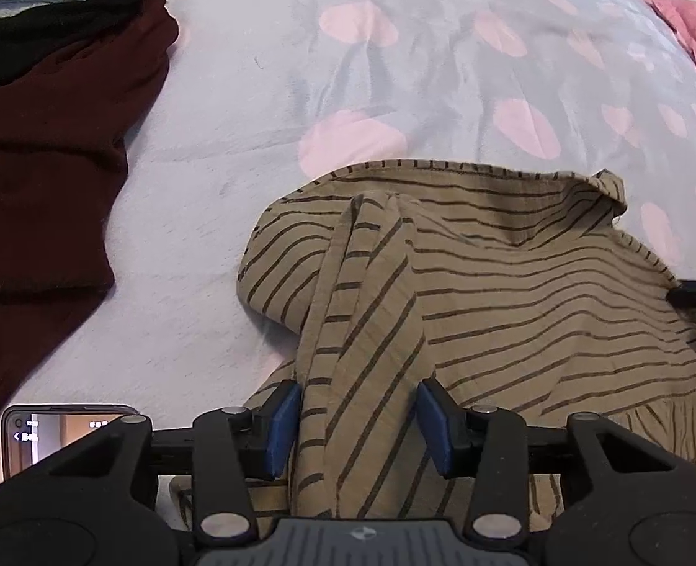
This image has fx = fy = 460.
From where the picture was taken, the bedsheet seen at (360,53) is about 33.0 centimetres away.
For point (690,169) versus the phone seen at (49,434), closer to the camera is the phone seen at (49,434).
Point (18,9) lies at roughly 18.4 centimetres from the camera.
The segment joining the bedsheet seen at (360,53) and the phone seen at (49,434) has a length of 32.8 centimetres.
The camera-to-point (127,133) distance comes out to 24.0 centimetres.
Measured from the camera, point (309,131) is 28.1 centimetres away.
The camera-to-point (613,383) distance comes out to 22.9 centimetres.
